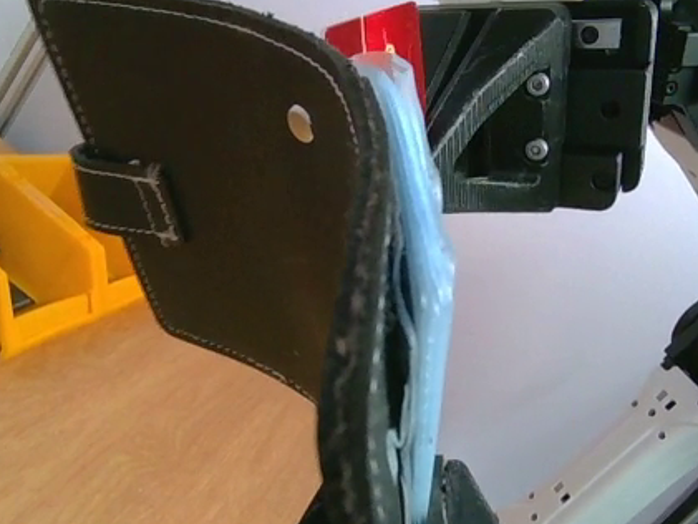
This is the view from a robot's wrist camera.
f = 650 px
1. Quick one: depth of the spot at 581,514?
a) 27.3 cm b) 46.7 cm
b
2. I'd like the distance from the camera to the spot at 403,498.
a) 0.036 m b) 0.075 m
b
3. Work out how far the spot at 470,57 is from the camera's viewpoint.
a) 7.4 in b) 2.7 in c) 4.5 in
a
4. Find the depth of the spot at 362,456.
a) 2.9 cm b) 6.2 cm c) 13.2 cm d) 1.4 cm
b
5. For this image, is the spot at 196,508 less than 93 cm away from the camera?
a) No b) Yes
b
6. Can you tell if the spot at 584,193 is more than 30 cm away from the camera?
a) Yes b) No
b
